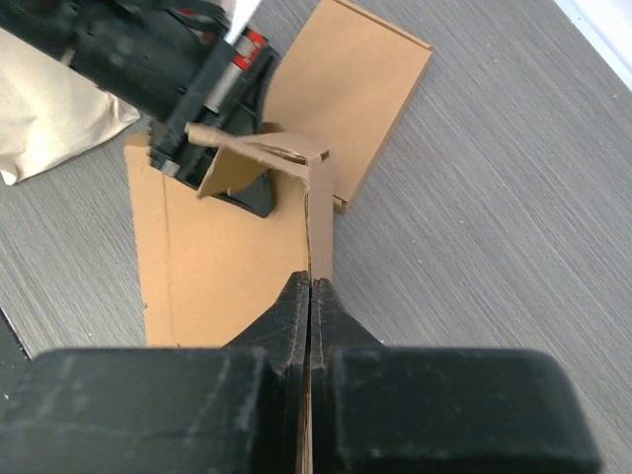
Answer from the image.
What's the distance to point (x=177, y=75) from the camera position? Point (x=177, y=75) sits 210 millimetres from the camera.
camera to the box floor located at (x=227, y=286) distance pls The depth of the box floor located at (x=227, y=286) is 315 millimetres.
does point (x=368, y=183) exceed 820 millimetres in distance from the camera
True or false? false
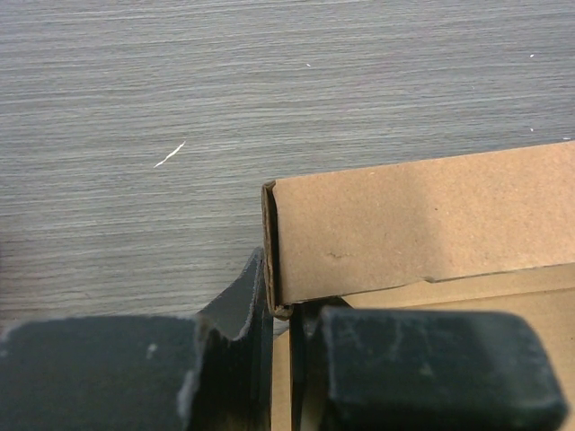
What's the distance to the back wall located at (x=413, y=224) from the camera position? The back wall located at (x=413, y=224) sits 88 millimetres from the camera.
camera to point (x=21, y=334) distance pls The depth of point (x=21, y=334) is 33 millimetres.
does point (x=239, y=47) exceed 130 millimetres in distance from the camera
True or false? true
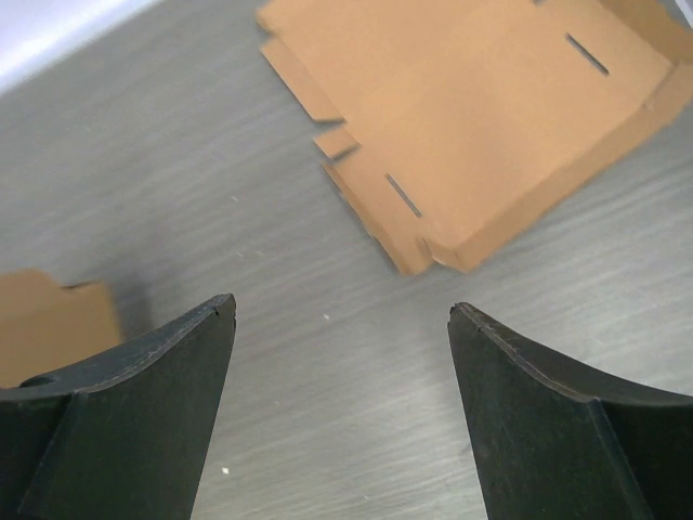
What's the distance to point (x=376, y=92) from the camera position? Point (x=376, y=92) sits 402 millimetres from the camera.
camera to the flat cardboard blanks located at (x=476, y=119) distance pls The depth of the flat cardboard blanks located at (x=476, y=119) is 376 millimetres.
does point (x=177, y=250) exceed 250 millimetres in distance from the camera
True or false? true
